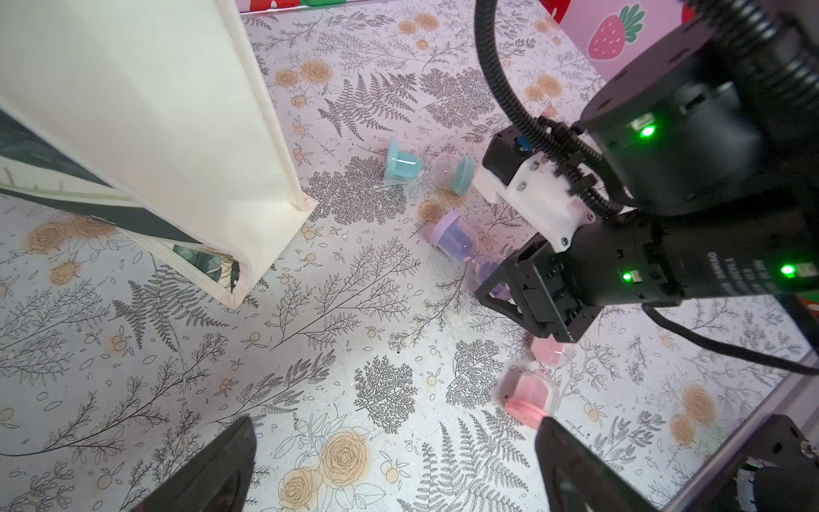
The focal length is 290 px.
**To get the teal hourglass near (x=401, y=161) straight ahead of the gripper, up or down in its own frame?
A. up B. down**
A

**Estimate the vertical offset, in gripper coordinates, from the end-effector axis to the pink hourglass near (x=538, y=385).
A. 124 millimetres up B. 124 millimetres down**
B

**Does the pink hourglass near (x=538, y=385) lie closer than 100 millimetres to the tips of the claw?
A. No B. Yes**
A

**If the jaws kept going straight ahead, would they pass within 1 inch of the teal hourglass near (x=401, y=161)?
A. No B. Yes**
A

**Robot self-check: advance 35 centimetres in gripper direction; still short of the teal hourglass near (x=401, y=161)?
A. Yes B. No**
B

